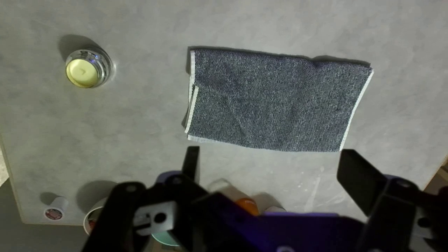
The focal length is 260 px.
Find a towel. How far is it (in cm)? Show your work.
Pixel: (276, 105)
Opposite edges: (189, 94), (356, 108)
Apparent size = √((356 − 189)² + (108 − 94)²) = 168 px
Real size ≈ 41.8 cm
Distance = focal length × real size ÷ apparent size = 260 × 41.8 ÷ 168 = 64.7 cm
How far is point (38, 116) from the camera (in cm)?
57.4
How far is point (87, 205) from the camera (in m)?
0.713
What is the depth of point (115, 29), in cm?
50.2
